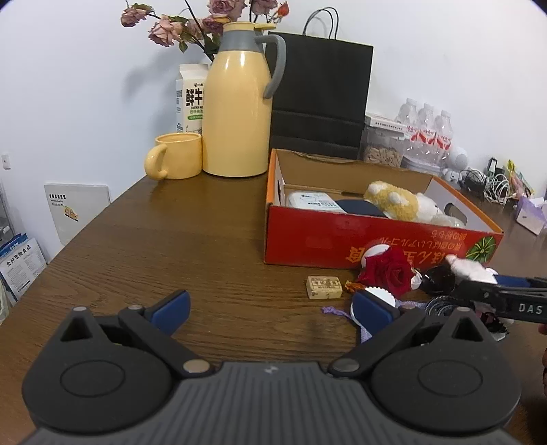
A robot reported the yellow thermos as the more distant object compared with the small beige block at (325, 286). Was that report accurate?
yes
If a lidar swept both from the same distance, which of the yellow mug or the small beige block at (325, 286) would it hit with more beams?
the yellow mug
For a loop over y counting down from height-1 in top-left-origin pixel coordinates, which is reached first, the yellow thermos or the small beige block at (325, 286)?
the small beige block
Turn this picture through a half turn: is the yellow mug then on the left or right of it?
right
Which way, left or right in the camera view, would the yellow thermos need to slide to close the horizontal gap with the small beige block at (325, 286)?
right
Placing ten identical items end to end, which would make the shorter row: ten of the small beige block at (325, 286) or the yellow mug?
the small beige block
